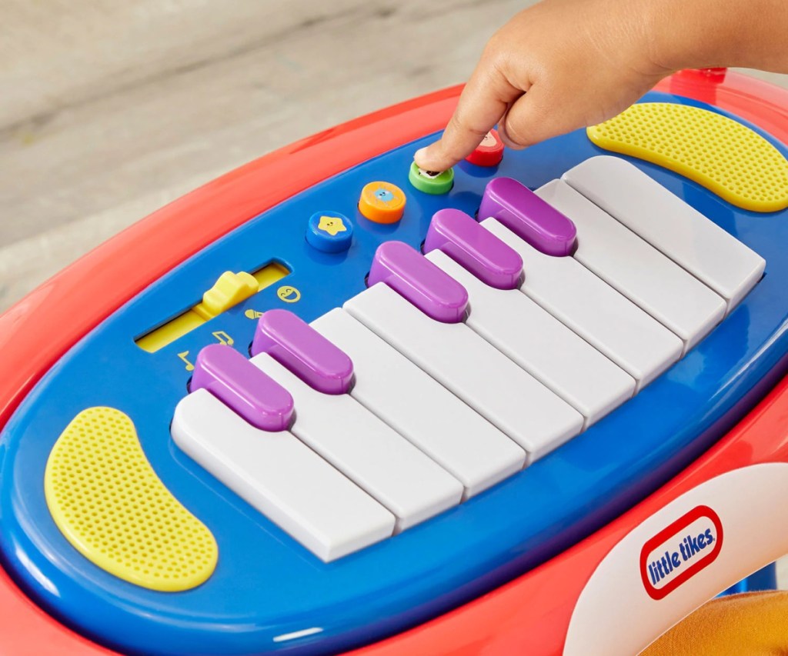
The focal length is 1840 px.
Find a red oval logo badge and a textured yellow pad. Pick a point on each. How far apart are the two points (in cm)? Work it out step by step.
Red oval logo badge: at (680, 551), depth: about 66.8 cm
Textured yellow pad: at (123, 507), depth: about 62.3 cm
Offset across the image: about 19.6 cm
Depth offset = 66.8 - 62.3 = 4.5 cm
Total distance = sqrt(offset across the image^2 + depth offset^2) = sqrt(19.6^2 + 4.5^2) = 20.1 cm
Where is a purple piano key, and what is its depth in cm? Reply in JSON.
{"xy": [528, 217], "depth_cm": 72.4}
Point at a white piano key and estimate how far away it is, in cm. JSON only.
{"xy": [469, 370], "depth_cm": 67.2}
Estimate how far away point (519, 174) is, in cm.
76.3
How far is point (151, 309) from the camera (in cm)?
69.1
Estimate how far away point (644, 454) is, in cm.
67.4
